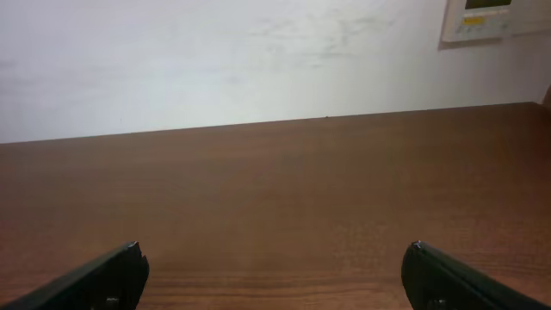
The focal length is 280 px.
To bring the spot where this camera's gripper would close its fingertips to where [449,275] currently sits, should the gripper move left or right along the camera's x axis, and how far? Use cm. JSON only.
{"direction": "right", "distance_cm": 4.6}

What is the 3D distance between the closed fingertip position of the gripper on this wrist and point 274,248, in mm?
232

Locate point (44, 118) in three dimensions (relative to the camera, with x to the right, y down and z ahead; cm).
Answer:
(-51.1, -7.9, 61.8)

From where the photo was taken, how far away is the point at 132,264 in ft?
0.292

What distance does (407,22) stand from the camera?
1.796 feet

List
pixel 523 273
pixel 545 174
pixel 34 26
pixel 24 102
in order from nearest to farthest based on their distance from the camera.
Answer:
pixel 523 273 < pixel 545 174 < pixel 34 26 < pixel 24 102

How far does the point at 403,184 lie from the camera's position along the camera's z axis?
39.9 cm

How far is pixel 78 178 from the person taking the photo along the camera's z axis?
0.480 meters

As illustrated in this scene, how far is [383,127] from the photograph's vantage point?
1.859 feet

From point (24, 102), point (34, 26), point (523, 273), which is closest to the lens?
point (523, 273)

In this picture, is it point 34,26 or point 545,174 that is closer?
point 545,174

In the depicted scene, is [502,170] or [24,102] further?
[24,102]

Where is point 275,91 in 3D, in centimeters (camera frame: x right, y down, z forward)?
(0.6, -13.5, 60.6)

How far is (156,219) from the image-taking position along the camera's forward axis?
374 mm

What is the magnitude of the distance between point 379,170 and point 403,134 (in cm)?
14.7

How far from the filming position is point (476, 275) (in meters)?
0.068

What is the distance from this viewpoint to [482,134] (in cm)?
51.0

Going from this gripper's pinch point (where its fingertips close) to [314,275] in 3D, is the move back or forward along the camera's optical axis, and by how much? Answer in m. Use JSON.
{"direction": "forward", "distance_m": 0.186}

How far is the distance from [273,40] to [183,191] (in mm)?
340

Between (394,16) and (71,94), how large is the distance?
2.249ft

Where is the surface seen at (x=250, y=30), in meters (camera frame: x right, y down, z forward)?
(-0.045, -0.242, 0.546)

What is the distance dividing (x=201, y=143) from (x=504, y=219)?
49.1cm

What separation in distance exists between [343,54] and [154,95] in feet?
1.345

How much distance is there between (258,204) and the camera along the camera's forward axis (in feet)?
1.261

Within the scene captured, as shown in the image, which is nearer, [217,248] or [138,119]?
[217,248]

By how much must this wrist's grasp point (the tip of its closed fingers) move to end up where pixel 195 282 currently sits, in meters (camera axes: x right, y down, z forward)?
(-0.080, 0.096, 0.190)

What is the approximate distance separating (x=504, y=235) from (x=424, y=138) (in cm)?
24.1
